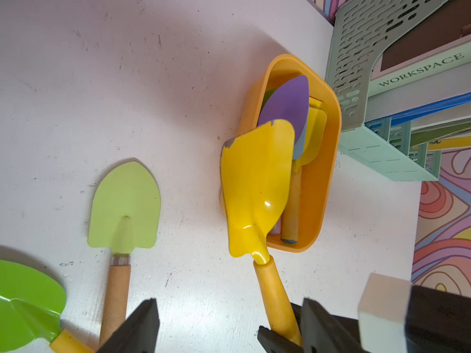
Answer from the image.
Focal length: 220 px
1. To get the shovel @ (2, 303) over to the yellow handle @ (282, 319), would it have to go right or left in the image?
right
2. Do you think the yellow handle is narrow enough for the gripper fingers if they open to 1 cm? Write 1 for yes and 0 for no.
0
